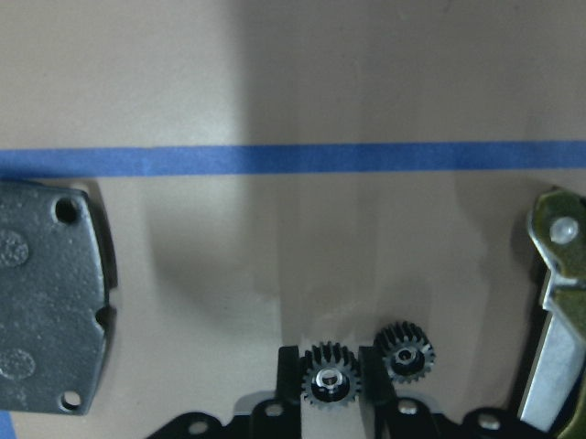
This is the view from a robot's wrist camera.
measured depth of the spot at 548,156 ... 15.0 cm
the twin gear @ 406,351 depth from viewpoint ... 16.5 cm
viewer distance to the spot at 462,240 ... 15.8 cm
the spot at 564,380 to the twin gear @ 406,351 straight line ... 6.2 cm
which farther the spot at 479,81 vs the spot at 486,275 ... the spot at 486,275
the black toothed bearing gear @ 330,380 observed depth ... 14.9 cm
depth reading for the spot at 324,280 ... 16.0 cm
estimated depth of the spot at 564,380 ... 16.4 cm
